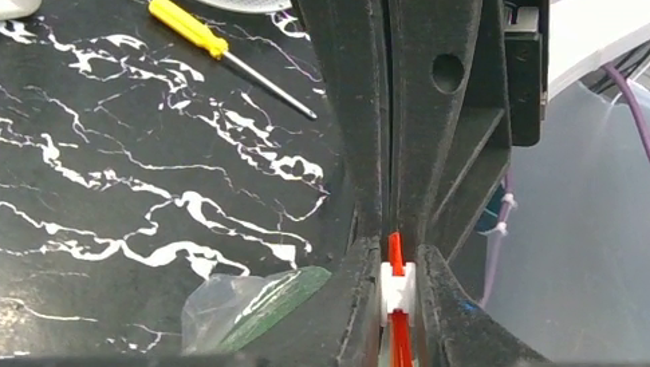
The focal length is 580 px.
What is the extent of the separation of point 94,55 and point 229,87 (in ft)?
0.340

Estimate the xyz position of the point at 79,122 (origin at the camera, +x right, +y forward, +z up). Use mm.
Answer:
(-173, 442, 44)

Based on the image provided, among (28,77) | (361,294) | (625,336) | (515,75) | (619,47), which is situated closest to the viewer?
(361,294)

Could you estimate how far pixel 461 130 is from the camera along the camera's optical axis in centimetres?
17.2

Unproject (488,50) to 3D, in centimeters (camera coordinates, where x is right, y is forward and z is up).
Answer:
(4.6, 15.6, 3.7)

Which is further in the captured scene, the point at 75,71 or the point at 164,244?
the point at 75,71

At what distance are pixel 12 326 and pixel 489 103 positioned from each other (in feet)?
1.049

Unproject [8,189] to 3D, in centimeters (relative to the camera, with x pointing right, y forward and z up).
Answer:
(-20.1, 40.2, -0.4)

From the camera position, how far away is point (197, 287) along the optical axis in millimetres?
415

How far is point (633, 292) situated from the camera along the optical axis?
1.875ft

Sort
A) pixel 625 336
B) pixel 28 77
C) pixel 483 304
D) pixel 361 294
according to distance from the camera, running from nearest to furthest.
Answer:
1. pixel 361 294
2. pixel 28 77
3. pixel 483 304
4. pixel 625 336

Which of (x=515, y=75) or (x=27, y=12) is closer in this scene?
(x=515, y=75)

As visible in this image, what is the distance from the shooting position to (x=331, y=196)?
0.492 m

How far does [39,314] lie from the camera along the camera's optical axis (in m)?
0.373

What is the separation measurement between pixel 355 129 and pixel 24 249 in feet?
1.013

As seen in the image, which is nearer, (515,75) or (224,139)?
(515,75)

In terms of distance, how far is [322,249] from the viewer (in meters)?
0.463

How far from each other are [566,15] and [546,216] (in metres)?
0.239

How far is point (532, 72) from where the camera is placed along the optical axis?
167mm

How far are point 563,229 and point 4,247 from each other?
0.483m

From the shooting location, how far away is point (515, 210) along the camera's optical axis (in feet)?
1.842

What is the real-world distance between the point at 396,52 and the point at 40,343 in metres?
0.315

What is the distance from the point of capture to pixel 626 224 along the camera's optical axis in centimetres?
61.8
